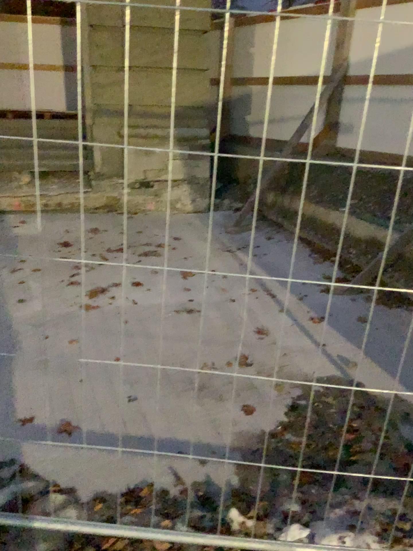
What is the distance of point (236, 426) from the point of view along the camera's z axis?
2311 mm

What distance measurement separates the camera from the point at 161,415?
2.35 metres

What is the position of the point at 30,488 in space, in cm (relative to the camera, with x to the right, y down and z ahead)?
(-72, 89, 185)

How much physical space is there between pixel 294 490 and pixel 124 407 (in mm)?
947

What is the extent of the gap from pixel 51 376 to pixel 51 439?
53 cm

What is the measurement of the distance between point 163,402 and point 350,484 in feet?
3.29

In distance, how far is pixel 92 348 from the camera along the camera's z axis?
284 cm

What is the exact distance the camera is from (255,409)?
8.02 feet

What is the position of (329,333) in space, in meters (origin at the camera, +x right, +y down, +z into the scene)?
(0.89, 0.46, 3.26)

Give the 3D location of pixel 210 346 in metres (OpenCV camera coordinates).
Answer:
(0.03, 0.51, 3.02)

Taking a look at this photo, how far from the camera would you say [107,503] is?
180 cm

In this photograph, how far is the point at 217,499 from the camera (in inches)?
73.0

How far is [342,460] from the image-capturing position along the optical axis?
208 cm

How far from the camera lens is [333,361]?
2914mm

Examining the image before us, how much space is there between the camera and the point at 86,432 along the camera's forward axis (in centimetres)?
218

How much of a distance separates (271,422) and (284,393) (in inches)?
11.0

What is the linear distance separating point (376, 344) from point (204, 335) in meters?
1.20
